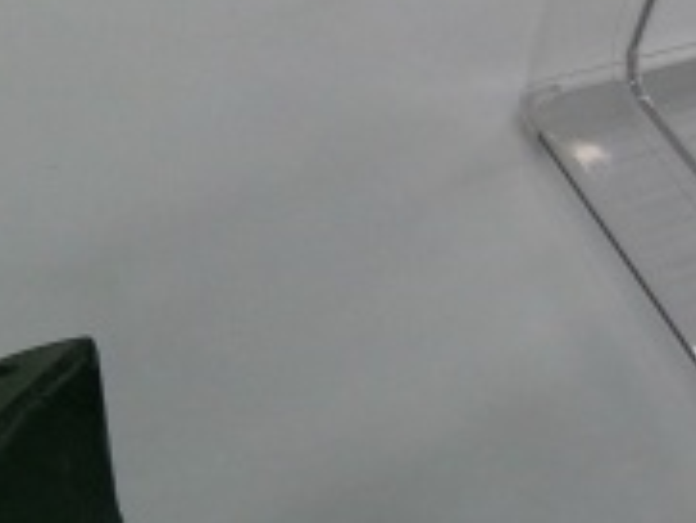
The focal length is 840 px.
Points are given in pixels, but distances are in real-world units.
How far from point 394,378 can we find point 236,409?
3.1 cm

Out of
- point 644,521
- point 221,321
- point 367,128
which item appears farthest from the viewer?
point 367,128

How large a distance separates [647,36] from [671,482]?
0.420 ft

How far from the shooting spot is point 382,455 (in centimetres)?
15.6

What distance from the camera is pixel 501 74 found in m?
0.22

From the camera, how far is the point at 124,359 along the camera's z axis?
165mm

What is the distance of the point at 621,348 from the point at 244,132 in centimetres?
9.9

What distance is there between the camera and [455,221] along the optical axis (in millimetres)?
188

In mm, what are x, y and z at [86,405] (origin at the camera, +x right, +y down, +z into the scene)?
(-28, 15, 90)

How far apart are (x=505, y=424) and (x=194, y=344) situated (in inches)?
2.50

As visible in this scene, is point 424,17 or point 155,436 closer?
point 155,436

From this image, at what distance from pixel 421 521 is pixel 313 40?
0.13m

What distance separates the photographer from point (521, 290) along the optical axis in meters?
0.18

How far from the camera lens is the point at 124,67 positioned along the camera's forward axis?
21.0 centimetres

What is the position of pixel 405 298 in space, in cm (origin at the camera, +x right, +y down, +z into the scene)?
(1.2, 0.8, 17.6)

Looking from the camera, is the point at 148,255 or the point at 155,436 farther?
the point at 148,255

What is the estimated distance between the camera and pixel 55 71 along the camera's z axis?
20.8cm

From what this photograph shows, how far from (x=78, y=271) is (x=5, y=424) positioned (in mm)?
103

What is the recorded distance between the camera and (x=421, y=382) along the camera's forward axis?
0.17 m

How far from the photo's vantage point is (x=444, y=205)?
0.19m

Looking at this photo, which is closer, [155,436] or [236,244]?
[155,436]

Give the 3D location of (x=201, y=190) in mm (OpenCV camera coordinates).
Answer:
(-32, -15, 189)

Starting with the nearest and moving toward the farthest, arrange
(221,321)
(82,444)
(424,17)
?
(82,444) → (221,321) → (424,17)
